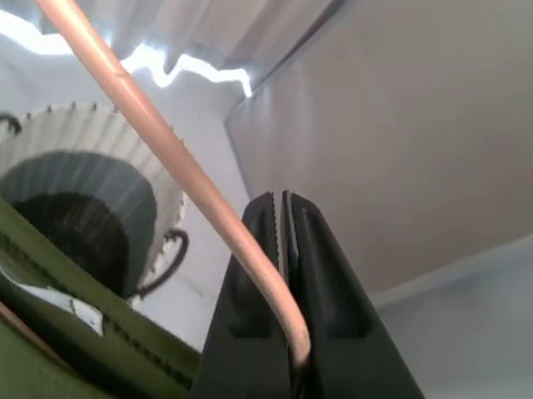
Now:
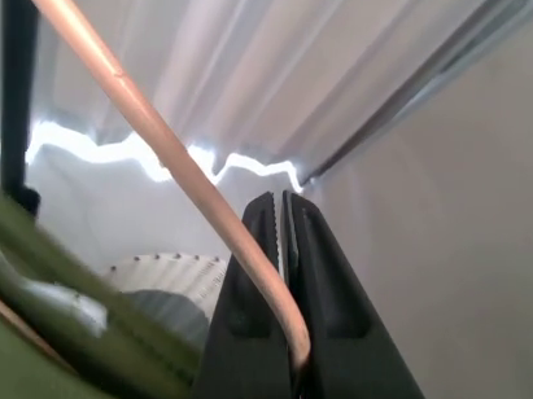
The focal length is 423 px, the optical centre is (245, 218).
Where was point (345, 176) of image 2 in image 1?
[294, 77]
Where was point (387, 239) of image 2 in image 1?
[330, 133]
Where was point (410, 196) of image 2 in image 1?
[352, 89]
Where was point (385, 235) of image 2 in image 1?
[329, 129]
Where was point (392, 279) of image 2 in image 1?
[333, 170]
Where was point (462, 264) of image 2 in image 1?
[395, 149]
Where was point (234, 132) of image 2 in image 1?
[183, 26]
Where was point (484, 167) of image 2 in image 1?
[419, 54]
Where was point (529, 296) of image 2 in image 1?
[450, 170]
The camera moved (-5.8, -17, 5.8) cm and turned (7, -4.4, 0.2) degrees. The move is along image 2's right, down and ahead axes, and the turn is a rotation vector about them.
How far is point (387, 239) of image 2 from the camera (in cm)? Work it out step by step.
Match in image 1: (330, 133)
Lens distortion: small
Corrected for the turn = (330, 133) rotated by (-7, 4.4, -0.2) degrees = (362, 184)
Disparity in y = 184 - 239 = -55 px
Pixels from centre = 184 - 218 = -34 px
Depth = (focal length * move down - pixels from centre * move ahead) / disparity = (423 * (-17) - (-34) * 5.8) / (-55) = (-7191 - (-197.2)) / (-55) = -6993.8 / (-55) = 127.2 cm
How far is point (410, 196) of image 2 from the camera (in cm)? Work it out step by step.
Match in image 1: (352, 89)
Lens distortion: small
Corrected for the turn = (352, 89) rotated by (-7, 4.4, -0.2) degrees = (383, 141)
Disparity in y = 141 - 196 = -55 px
Pixels from centre = 141 - 218 = -77 px
Depth = (focal length * move down - pixels from centre * move ahead) / disparity = (423 * (-17) - (-77) * 5.8) / (-55) = (-7191 - (-446.6)) / (-55) = -6744.4 / (-55) = 122.6 cm
